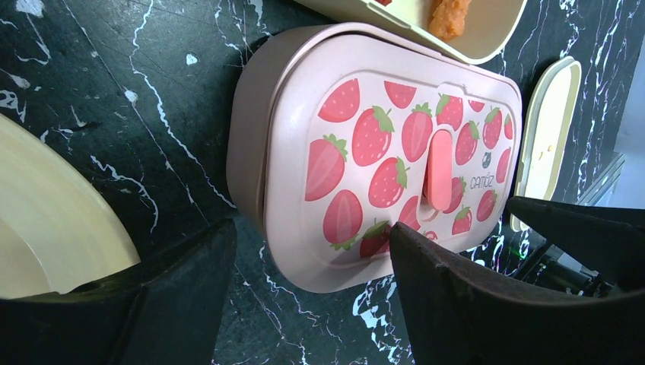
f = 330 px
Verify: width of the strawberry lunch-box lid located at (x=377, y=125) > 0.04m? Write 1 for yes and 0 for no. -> 1
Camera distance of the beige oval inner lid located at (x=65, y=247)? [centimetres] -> 11.8cm
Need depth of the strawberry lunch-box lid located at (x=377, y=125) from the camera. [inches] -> 5.0in
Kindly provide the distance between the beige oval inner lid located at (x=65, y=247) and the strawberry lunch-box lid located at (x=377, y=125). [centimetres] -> 12.4cm
